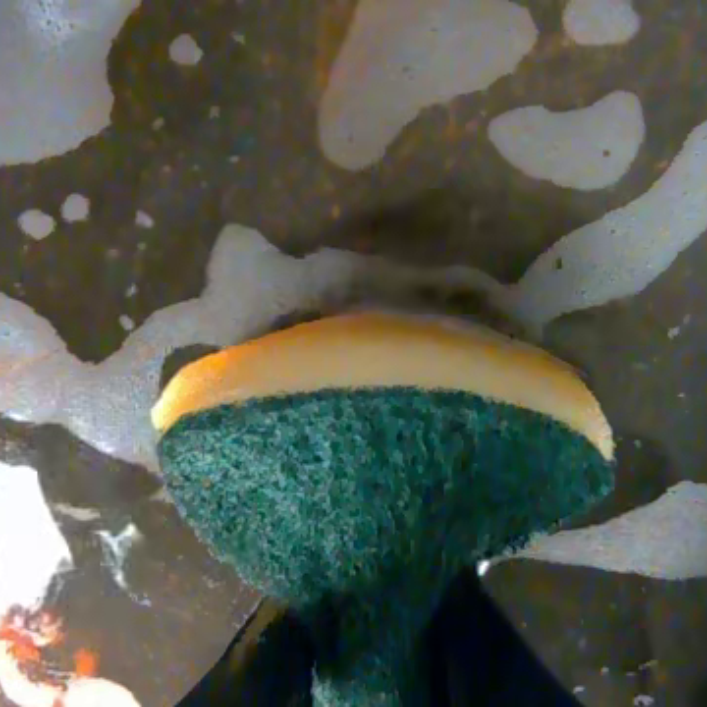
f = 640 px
**Question:** Of the two ends of the x-interval covering the green-yellow sponge seen at <383, 462> and the orange residue seen at <8, 635>, which, right or left, is set by the green-yellow sponge seen at <383, 462>?
**Answer:** right

**Question:** A sideways reach starts at the orange residue seen at <8, 635> and ends at the green-yellow sponge seen at <383, 462>. Which image direction is that, right or left?
**Answer:** right

